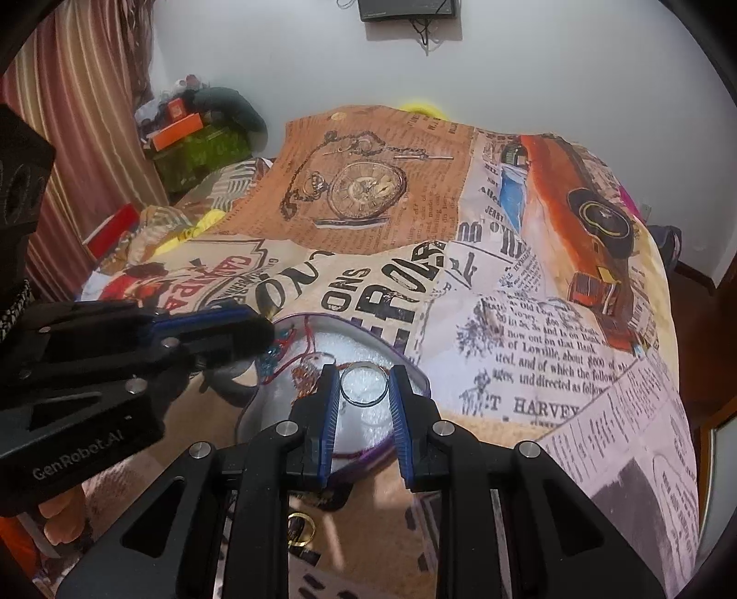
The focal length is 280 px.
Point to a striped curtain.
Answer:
[78, 114]

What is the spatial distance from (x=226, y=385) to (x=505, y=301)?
8.11 inches

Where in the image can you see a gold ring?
[301,530]

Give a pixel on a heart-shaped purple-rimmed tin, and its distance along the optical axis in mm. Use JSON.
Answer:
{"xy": [359, 424], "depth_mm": 131}

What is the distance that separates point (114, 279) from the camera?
0.924 feet

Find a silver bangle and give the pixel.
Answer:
(364,389)

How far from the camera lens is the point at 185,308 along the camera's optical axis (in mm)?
225

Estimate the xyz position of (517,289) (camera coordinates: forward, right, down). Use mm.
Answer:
(268, 166, -16)

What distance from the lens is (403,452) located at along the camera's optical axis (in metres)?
0.073

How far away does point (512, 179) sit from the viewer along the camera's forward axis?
1.381 feet

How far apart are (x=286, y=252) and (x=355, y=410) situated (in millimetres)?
289

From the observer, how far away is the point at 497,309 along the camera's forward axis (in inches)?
7.23

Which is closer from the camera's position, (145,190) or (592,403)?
(592,403)

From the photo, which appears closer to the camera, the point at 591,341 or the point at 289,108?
the point at 591,341

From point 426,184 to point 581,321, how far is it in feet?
0.998

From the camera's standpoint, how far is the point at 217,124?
1.166 m

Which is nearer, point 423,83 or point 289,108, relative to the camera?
point 423,83

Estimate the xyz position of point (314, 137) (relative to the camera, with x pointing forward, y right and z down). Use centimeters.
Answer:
(48.4, -8.8, -32.7)

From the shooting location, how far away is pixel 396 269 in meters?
0.240

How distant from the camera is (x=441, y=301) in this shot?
194mm

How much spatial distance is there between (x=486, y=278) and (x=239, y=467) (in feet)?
0.914
